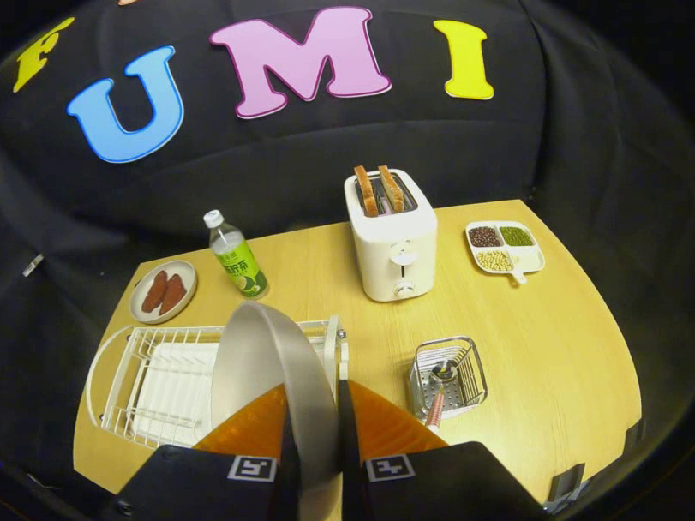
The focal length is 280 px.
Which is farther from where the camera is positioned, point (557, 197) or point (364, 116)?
point (557, 197)

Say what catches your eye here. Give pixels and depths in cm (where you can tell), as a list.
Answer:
- dish rack [146, 383]: 35.9 cm
- plate [273, 374]
- pale wooden table [538, 357]: 33.5 cm

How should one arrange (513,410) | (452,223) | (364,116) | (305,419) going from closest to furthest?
(305,419) → (513,410) → (364,116) → (452,223)

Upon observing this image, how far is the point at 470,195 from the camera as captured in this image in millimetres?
777

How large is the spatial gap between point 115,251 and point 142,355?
46.2cm

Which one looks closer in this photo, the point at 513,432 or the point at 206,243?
the point at 513,432

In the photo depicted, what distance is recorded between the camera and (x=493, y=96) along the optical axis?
551 mm

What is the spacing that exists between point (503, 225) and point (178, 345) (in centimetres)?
72.7

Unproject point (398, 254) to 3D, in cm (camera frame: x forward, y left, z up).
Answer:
(38.1, -6.9, 1.0)

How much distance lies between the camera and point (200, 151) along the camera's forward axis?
1.704 feet

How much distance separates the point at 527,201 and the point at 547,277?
1.823 feet

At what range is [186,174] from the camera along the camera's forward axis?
0.549 m

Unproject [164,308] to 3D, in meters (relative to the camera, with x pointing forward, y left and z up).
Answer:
(0.488, 0.380, -0.112)

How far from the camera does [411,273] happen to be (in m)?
0.413

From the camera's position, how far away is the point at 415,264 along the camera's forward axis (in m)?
0.397

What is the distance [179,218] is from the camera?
2.058 ft

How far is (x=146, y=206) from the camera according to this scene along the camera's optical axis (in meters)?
0.572

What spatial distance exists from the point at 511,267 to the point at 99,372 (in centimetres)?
89.0
